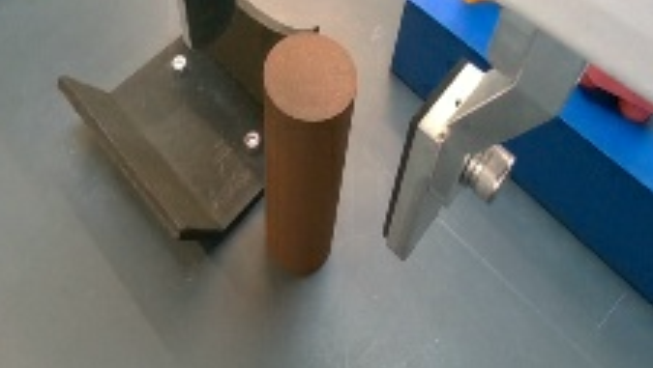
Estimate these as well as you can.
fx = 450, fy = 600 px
From the lens, the tall brown cylinder peg is about 19.0 cm away.
The real width of the tall brown cylinder peg is roughly 3.3 cm.
